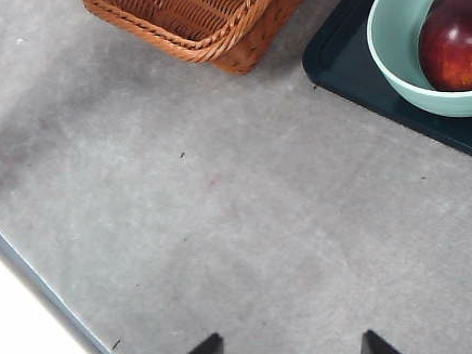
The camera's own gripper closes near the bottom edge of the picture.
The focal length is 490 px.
Q: Relative to the gripper, where exactly is the plum: left/right, above/below, ahead/behind?
A: In the end effector's own frame, reaching the plum takes a move of 4.0in to the right, 3.0in up and 8.0in forward.
